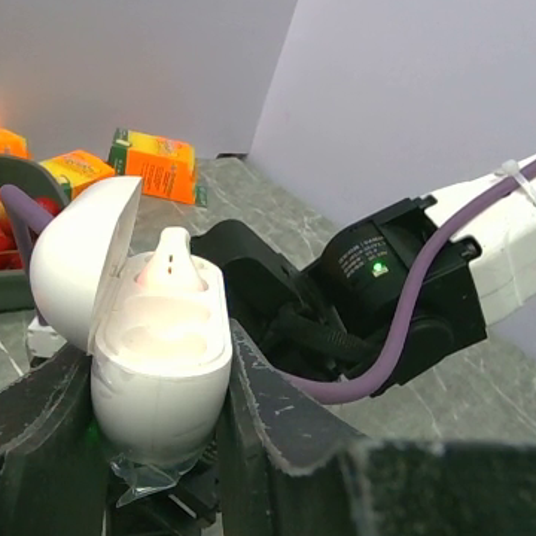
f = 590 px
### If the camera wanted to lean toward the orange carton at x=167, y=166, which way would it lean, right or left?
Left

### Which image half, left or right, should the arm drop a lid in so it shares a side with the white charging case at x=157, y=340?
Left

